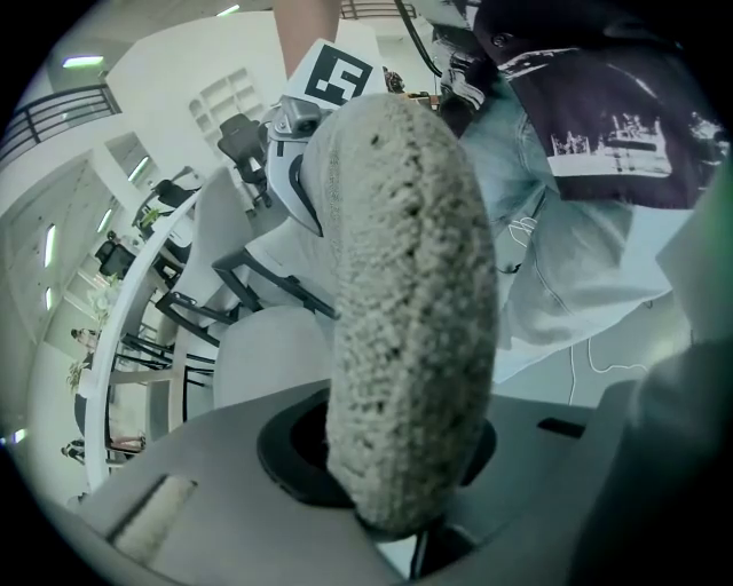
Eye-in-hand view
Relative to the camera, the surface at (236, 309) sits at a depth of 57 centimeters.
Comparing the surface at (225, 297) with the surface at (226, 196), the object at greater depth is the surface at (225, 297).
The camera is separated from the surface at (213, 290) by 44 centimeters.
The depth of the surface at (218, 228) is 40 centimeters.
The surface at (231, 248) lies at roughly 47 centimeters from the camera.
The camera sees the surface at (211, 311) at a depth of 46 centimeters.
Taking depth into account, the surface at (231, 248) and the surface at (211, 311) are 22 centimeters apart.
